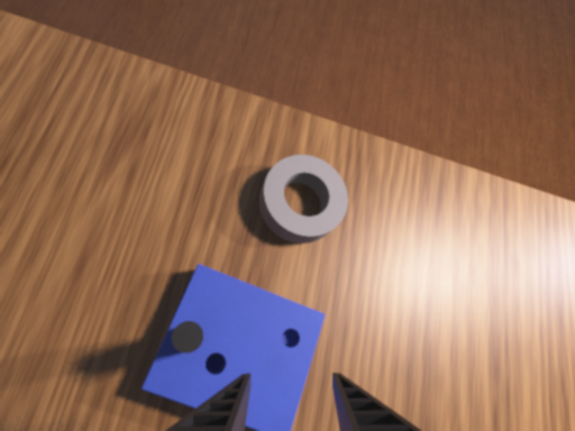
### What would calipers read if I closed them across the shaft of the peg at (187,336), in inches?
0.5

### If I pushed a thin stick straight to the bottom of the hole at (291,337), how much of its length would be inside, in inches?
0.3

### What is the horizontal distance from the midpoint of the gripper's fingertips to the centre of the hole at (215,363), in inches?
0.7

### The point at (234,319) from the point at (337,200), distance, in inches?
4.1

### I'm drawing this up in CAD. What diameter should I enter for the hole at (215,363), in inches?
0.4

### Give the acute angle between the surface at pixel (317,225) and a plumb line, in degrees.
90

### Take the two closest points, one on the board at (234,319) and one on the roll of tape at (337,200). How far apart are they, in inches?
1.6

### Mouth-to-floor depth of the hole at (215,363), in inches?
0.6

